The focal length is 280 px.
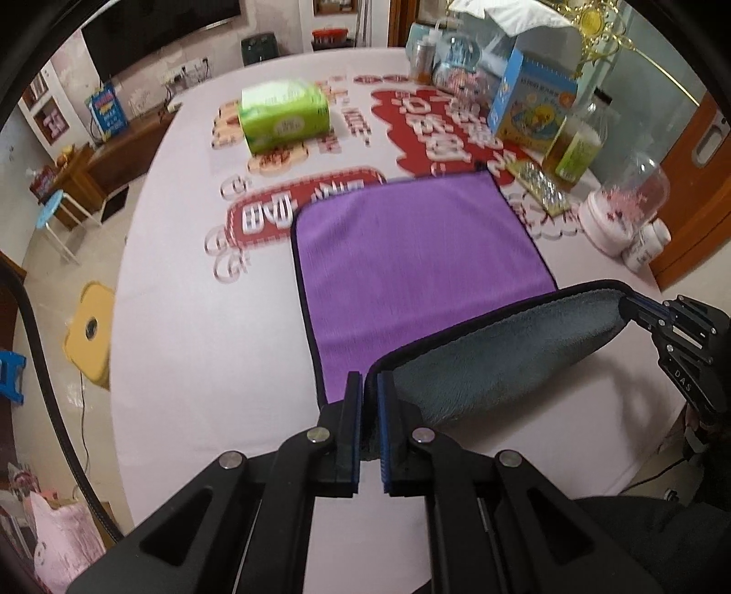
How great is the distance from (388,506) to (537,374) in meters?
0.17

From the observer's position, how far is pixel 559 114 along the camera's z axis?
313 mm

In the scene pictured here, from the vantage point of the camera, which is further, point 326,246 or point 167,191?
point 167,191

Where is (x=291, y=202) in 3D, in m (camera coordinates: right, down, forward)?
(-0.092, -0.135, 0.330)

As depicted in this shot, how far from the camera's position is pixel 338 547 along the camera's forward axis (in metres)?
0.19

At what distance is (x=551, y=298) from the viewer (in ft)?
0.57

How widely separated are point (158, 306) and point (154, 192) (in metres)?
0.24

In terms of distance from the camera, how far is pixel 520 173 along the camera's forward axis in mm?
360

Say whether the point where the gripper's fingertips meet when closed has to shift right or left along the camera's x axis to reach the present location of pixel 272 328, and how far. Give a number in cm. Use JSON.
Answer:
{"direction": "left", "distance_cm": 9.2}

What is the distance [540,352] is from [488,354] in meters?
0.04

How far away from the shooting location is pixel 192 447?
0.726 ft

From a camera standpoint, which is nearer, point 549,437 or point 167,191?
point 549,437

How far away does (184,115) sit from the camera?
0.45 metres

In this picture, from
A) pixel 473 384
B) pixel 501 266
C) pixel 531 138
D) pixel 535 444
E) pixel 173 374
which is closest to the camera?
pixel 473 384

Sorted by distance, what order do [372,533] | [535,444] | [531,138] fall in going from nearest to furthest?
1. [372,533]
2. [535,444]
3. [531,138]

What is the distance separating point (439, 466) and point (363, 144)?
0.43m

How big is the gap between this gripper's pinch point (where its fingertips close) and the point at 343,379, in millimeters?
124

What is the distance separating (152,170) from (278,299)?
16.47 inches

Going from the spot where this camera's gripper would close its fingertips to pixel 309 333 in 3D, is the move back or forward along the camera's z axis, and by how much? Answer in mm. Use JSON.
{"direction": "forward", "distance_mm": 135}

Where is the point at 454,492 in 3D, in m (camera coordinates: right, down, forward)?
(0.021, 0.043, 0.053)

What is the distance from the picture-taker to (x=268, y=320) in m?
0.27

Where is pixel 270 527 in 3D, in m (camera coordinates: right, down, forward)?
(-0.019, 0.045, 0.042)

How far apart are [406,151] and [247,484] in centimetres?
43.2

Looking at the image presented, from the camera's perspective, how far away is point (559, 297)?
0.577 feet

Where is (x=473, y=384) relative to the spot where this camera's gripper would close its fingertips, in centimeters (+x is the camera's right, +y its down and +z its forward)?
(6.3, 0.9, 2.0)

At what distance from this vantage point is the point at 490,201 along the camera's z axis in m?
0.33

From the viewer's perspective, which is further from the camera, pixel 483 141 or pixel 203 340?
pixel 483 141
